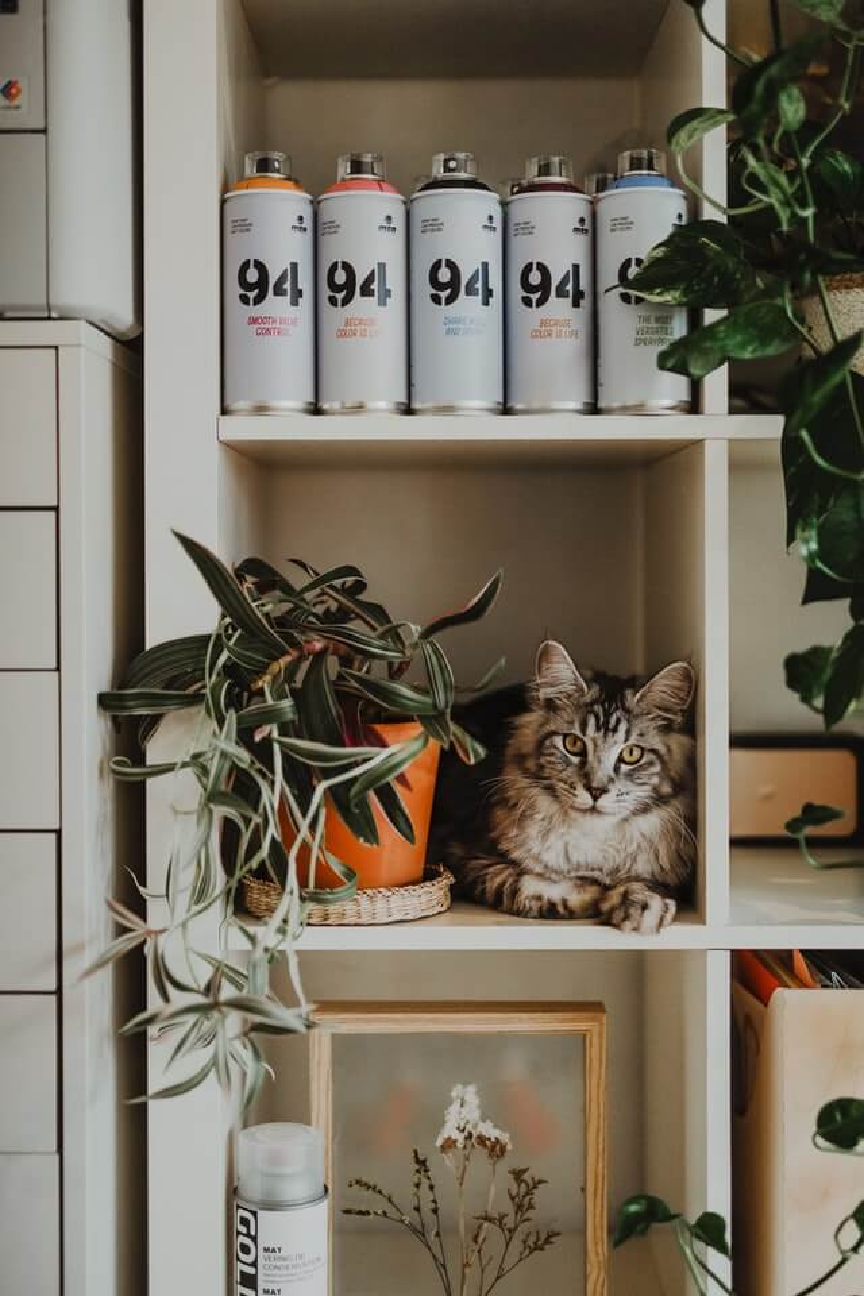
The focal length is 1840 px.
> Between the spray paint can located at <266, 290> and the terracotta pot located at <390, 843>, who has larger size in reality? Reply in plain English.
Of the spray paint can located at <266, 290> and the terracotta pot located at <390, 843>, the bigger one in real life is the spray paint can.
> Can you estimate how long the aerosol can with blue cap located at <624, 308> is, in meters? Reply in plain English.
The length of the aerosol can with blue cap located at <624, 308> is about 0.19 meters.
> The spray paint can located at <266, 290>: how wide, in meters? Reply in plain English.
The breadth of the spray paint can located at <266, 290> is about 0.06 meters.
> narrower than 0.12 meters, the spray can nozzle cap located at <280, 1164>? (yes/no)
yes
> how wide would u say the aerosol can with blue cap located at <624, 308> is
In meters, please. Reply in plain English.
The true width of the aerosol can with blue cap located at <624, 308> is 0.06 meters.
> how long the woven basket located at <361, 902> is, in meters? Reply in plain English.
The estimate for the length of the woven basket located at <361, 902> is 0.15 meters.
